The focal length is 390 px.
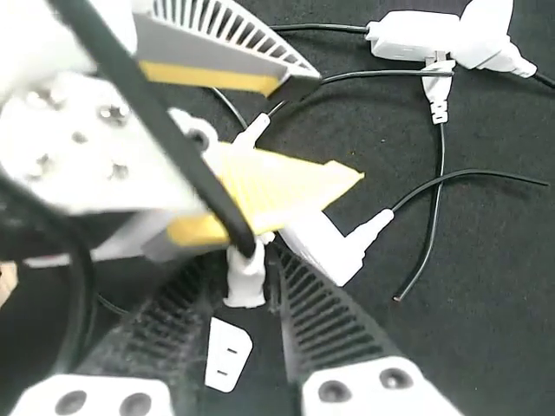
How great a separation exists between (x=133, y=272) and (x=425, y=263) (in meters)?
0.177

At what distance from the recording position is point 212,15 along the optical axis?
11.2cm

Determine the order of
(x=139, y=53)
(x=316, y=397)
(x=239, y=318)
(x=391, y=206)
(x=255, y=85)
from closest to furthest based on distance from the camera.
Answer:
(x=316, y=397), (x=139, y=53), (x=255, y=85), (x=239, y=318), (x=391, y=206)

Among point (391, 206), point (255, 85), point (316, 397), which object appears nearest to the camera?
point (316, 397)

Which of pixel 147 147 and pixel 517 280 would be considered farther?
pixel 517 280

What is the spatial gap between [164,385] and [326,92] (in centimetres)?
21.7

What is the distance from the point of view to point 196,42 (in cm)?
11.2

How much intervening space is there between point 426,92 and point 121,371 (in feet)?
0.829

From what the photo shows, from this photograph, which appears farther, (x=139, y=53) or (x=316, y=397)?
(x=139, y=53)

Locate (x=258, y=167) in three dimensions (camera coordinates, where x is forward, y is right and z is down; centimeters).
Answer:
(10.3, -0.4, -0.9)

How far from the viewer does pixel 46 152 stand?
0.075 meters

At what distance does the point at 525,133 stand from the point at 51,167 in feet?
1.006

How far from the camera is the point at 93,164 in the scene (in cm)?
7.7

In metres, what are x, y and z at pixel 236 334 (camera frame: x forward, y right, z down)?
(0.221, -0.020, 0.074)

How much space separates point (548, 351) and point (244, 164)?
274mm

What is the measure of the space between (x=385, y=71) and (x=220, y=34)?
174 mm

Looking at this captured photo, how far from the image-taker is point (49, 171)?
75 millimetres

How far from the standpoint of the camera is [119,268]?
0.215 m

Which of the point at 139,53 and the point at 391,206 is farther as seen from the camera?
the point at 391,206

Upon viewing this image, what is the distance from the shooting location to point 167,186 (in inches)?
3.22

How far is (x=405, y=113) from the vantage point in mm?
265

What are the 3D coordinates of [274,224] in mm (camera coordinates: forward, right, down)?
(96, 0, 5)

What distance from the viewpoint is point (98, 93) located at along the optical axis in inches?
3.05
